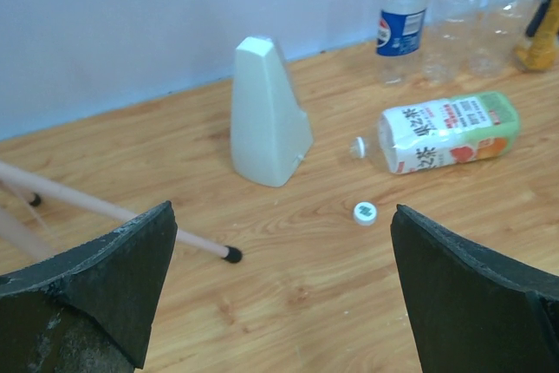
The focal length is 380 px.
Which piece, left or right, would the white tapered block @ (270, 138) land in if the picture were sliced top to bottom at a point between the white tapered block @ (270, 138) and the smaller bottle @ (444, 132)?
left

Which arrow key, right or left, moves a cursor on this image from the smaller bottle @ (444, 132) toward the white tapered block @ (270, 138)?
left

Which side edge of the image, right or left, would the white bottle cap @ (365, 210) reach first if pushed sideways along the shortest route out?
right

